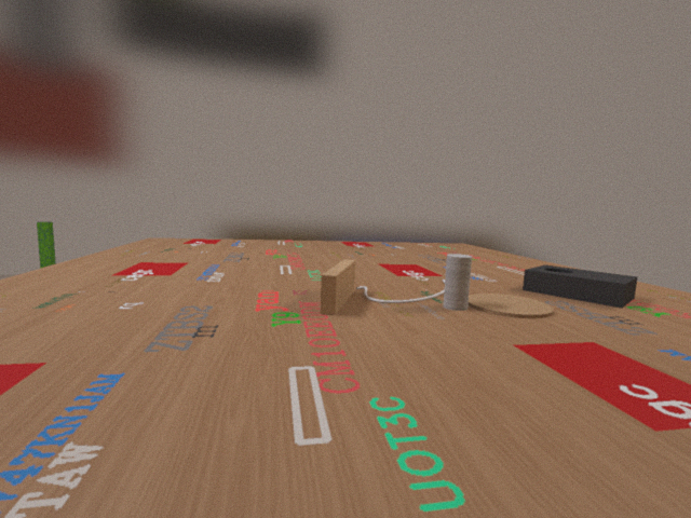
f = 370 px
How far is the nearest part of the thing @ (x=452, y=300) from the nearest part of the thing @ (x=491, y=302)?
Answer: ~0.5cm.
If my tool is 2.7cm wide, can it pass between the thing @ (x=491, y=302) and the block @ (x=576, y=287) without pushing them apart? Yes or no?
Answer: Yes.
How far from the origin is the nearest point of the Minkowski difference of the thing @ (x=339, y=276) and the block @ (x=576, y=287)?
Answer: ~22.5cm.
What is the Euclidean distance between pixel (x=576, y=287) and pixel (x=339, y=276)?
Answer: ~29.4cm.
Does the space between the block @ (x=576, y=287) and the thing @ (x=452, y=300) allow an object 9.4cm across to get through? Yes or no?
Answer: Yes.
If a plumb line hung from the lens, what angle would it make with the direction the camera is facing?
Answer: ~82°.
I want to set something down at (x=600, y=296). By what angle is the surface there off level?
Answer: ~90°.
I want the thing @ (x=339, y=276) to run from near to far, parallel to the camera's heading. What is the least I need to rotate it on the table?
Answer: ~11°.
